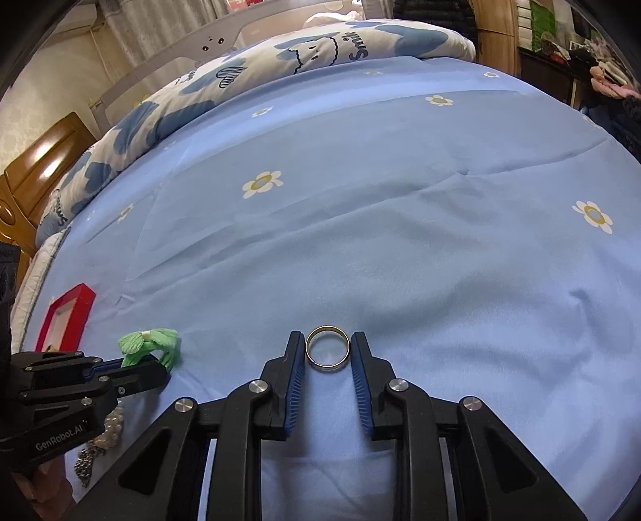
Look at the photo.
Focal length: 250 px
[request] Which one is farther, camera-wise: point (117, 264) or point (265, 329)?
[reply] point (117, 264)
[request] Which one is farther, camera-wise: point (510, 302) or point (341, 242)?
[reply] point (341, 242)
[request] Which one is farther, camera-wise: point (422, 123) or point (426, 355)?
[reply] point (422, 123)
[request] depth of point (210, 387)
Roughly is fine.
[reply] 0.13 metres
